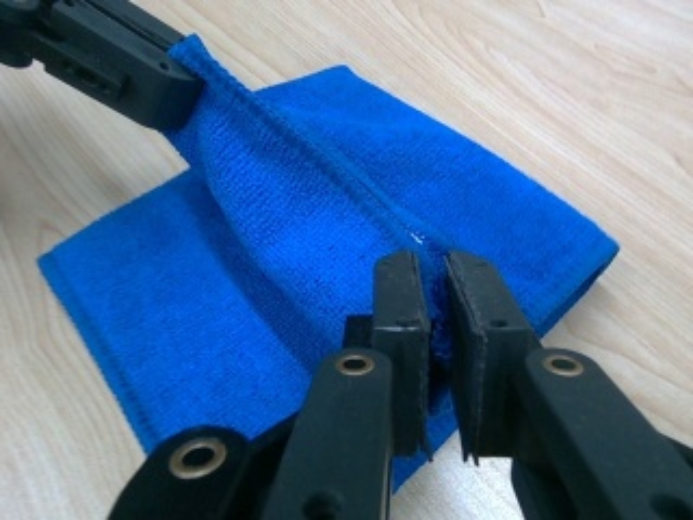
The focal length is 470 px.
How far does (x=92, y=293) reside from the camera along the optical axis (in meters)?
0.172

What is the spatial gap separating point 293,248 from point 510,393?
0.234ft

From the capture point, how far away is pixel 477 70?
24.6 cm

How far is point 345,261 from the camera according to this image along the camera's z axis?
118 mm

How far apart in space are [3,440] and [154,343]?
5.5 cm

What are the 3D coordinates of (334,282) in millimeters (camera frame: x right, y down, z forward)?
(-3, 6, 117)

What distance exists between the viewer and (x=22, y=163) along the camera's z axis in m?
0.226

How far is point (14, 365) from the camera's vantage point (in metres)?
0.170

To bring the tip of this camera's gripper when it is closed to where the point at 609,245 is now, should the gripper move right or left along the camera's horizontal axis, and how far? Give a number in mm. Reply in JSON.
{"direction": "right", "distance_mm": 68}

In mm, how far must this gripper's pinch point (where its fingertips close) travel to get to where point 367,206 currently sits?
25

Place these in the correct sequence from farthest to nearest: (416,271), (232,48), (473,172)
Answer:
1. (232,48)
2. (473,172)
3. (416,271)

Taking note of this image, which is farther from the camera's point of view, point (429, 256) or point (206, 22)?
point (206, 22)

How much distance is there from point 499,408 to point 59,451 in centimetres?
14.1

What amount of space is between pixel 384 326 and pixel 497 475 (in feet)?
0.301

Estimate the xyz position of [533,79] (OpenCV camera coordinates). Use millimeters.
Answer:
(99, -96, 240)

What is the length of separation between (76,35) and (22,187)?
11.1cm

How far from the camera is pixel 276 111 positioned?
0.135 m

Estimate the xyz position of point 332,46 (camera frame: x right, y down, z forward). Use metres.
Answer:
(-0.007, -0.120, 0.265)

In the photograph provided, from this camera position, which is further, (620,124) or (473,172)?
(620,124)

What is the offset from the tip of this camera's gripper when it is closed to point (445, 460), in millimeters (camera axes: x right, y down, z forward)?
(11, 55, 31)

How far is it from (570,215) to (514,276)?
0.035 m

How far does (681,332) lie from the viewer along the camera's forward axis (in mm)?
158

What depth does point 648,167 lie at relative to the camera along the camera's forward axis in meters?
0.201

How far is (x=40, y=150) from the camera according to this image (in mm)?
231

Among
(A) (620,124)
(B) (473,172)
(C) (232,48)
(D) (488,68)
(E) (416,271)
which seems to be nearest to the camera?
(E) (416,271)

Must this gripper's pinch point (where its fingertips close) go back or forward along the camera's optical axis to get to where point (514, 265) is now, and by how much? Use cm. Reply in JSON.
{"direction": "forward", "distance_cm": 3.7}

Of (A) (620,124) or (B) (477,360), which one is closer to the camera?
(B) (477,360)
